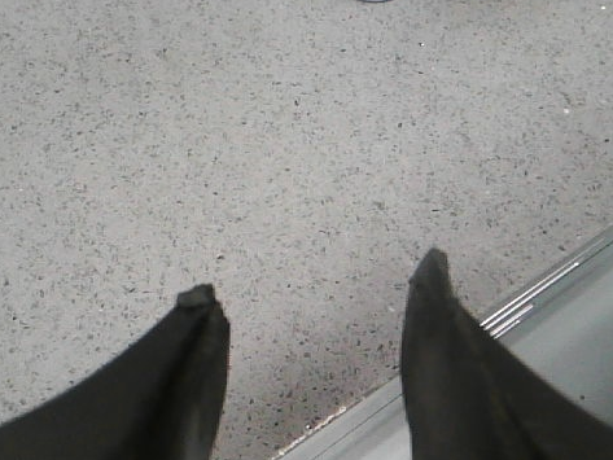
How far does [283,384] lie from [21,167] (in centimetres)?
19.1

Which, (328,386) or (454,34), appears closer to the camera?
(328,386)

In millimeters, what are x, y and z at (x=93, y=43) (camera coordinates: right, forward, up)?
(-132, 394, 116)

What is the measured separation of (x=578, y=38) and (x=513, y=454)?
0.36m

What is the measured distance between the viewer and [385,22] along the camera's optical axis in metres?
0.39

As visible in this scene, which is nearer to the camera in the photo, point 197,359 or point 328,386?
point 197,359

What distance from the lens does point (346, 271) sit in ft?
1.08

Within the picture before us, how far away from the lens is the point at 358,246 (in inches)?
13.14

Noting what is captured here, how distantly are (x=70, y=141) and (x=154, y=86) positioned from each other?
58 mm

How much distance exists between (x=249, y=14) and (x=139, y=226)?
6.04 inches

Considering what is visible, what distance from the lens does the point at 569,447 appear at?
0.07 metres

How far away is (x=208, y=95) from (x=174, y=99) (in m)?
0.02

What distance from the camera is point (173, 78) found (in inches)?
15.00

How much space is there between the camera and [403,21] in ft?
1.28

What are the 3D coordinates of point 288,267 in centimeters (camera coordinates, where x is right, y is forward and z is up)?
(-0.9, 33.2, -1.9)

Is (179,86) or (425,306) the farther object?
(179,86)

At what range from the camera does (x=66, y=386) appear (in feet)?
1.03

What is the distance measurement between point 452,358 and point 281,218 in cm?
24.6

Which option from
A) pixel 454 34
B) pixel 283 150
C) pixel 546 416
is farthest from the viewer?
pixel 454 34

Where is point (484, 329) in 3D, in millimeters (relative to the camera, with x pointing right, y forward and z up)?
(28, 101, -16)

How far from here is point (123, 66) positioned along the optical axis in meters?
0.39

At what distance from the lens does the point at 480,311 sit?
0.32 m

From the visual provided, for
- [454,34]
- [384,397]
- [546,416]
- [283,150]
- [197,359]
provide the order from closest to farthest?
[546,416] < [197,359] < [384,397] < [283,150] < [454,34]
